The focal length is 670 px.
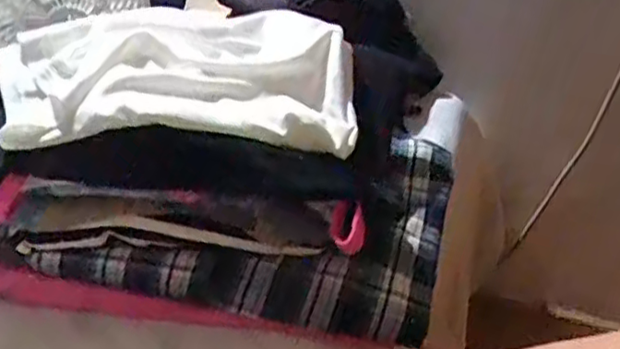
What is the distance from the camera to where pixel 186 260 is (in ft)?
1.553

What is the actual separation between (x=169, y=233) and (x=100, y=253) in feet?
0.173

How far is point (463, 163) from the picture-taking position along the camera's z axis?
0.865 m

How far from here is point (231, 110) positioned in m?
0.469

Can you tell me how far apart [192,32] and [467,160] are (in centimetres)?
46.4

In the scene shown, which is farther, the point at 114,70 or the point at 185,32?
the point at 185,32

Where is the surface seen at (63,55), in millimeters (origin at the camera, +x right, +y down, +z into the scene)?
(-179, -86, 484)

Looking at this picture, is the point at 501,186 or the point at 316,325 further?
the point at 501,186

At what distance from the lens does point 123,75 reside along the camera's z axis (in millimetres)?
460

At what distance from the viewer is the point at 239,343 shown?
47.3cm

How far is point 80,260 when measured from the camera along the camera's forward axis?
0.478 meters

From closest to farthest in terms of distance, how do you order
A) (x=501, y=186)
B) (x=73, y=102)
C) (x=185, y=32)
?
(x=73, y=102), (x=185, y=32), (x=501, y=186)

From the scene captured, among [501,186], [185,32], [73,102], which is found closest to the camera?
[73,102]

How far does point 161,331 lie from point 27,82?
0.665 feet

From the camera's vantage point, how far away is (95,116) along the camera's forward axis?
17.08 inches

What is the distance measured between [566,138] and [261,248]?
0.554 metres

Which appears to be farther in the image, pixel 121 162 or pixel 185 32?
pixel 185 32

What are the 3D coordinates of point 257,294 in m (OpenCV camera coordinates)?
(-0.037, 0.085, 0.474)

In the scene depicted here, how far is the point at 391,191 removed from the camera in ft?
1.655

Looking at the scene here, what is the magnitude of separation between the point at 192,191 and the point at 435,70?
17.63 inches

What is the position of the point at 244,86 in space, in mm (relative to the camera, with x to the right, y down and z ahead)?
(-47, -64, 485)

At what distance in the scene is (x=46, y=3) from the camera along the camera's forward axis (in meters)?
0.659

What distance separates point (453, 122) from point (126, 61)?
1.398 ft
